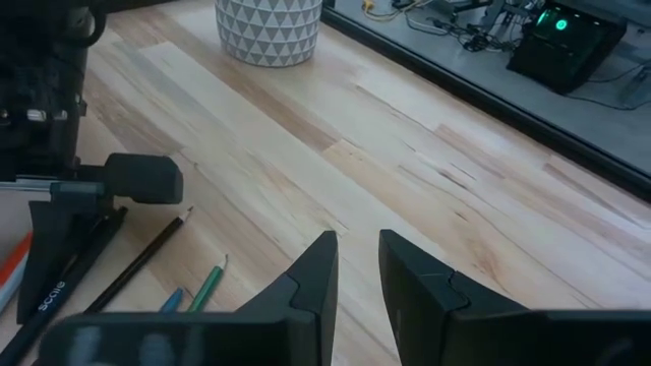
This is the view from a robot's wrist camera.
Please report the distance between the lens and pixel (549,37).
230 cm
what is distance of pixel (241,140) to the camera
33 cm
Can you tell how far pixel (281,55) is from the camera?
41 cm
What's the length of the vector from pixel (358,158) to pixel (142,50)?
30 cm
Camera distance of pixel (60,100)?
19 cm
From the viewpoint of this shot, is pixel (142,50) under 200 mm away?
no
